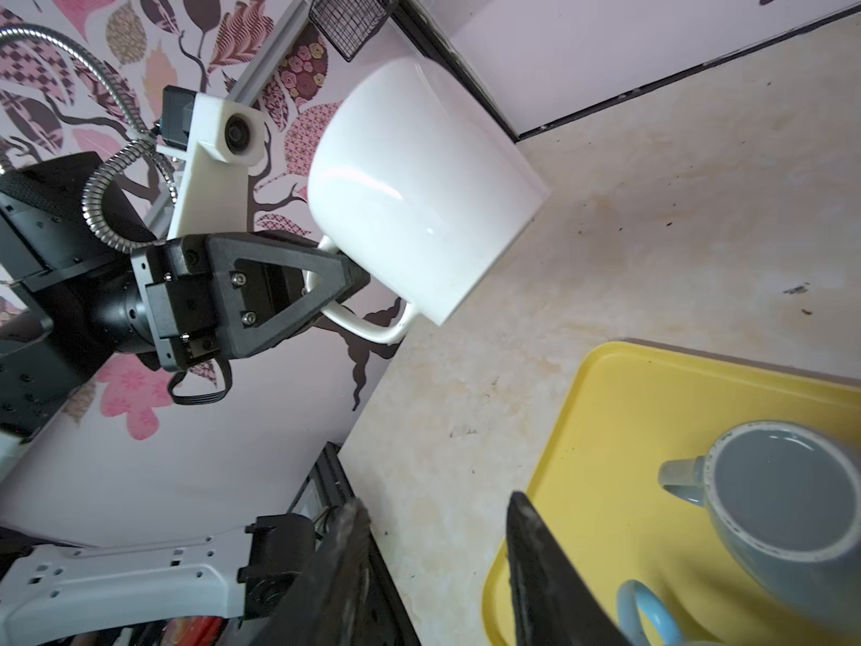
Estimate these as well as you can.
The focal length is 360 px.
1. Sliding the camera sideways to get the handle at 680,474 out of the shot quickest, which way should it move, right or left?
Left
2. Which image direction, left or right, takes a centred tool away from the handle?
Left
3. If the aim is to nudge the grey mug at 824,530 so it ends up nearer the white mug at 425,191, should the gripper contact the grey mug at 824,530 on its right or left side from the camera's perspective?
Right
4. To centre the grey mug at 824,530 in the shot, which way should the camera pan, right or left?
Right
